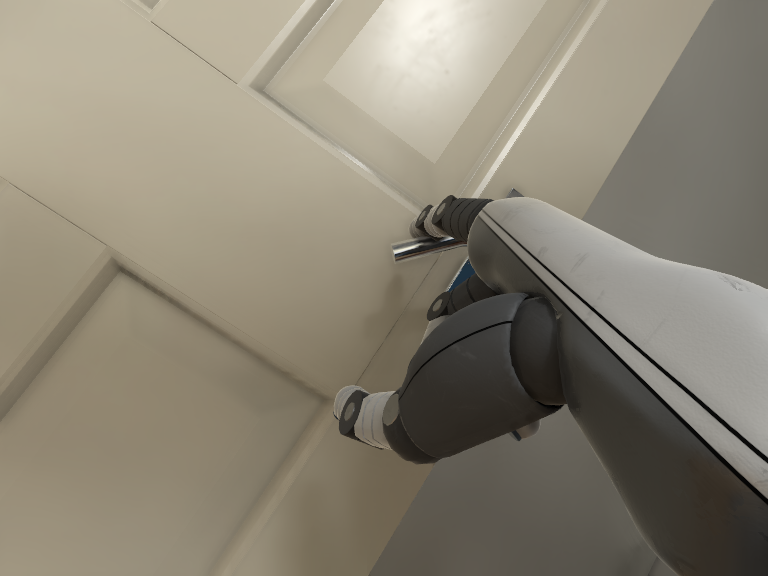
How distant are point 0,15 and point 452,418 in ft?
1.52

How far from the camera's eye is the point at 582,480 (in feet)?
2.90

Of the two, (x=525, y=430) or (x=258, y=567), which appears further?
(x=258, y=567)

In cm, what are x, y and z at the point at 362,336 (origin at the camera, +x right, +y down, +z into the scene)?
(-2.0, 4.5, 32.4)

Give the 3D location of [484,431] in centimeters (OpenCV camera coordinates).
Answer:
(3.2, 4.6, 11.1)

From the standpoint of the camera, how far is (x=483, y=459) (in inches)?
28.45

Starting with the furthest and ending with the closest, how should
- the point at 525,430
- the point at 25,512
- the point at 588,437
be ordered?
the point at 25,512
the point at 525,430
the point at 588,437

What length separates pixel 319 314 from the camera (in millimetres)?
318

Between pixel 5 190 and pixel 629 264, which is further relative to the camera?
pixel 5 190

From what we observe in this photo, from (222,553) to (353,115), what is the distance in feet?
1.36

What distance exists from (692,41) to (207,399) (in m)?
1.21

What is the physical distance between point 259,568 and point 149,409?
0.541 feet

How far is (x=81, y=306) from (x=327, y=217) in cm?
21.9

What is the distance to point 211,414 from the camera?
0.996 feet

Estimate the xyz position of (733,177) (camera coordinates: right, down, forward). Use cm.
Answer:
(97.5, -30.8, 98.0)

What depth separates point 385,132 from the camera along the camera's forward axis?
341 mm

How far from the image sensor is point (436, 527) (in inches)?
27.34

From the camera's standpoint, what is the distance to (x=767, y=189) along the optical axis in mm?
1075

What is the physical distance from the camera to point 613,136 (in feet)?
1.23

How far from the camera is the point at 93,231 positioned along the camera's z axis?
29.2 cm

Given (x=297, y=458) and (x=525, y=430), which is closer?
(x=525, y=430)

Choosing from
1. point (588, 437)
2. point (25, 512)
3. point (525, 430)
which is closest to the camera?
point (588, 437)

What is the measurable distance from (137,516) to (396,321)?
0.27 meters
